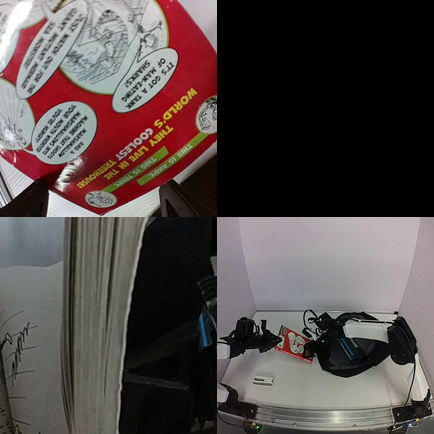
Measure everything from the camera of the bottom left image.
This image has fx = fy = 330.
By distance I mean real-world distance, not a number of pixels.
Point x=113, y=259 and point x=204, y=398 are 196 millimetres apart.
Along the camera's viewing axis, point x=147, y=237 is 358 millimetres out.
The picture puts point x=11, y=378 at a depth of 199 millimetres.
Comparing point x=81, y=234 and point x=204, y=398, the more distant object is point x=204, y=398.
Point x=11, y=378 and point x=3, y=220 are 132 millimetres apart.
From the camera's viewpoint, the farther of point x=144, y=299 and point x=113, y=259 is point x=144, y=299.
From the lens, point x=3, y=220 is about 251 millimetres away.
